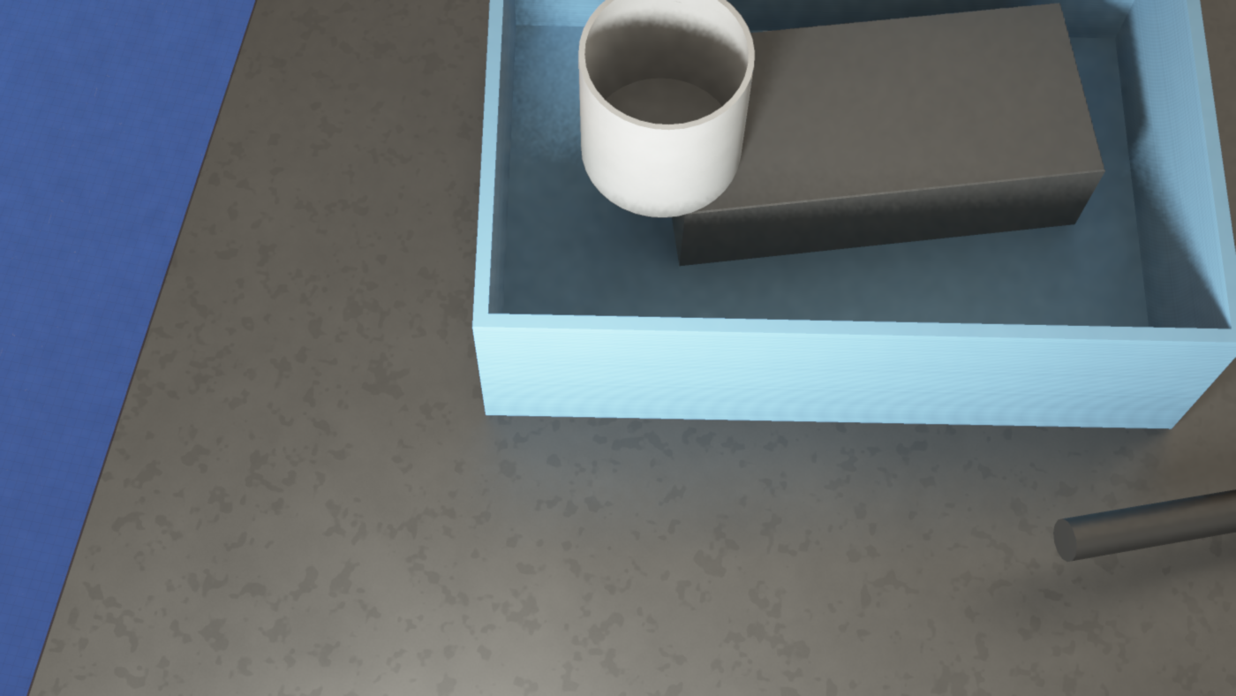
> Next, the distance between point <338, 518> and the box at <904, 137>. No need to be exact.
About 15 in
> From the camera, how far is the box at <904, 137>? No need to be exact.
About 37 in
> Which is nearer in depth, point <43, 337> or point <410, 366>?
Point <410, 366>
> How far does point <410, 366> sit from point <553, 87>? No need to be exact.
About 8 in
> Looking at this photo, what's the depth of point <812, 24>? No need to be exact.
About 41 in
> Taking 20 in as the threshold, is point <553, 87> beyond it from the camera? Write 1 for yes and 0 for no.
1
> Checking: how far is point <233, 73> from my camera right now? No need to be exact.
About 41 in
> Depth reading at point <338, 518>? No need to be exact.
About 36 in
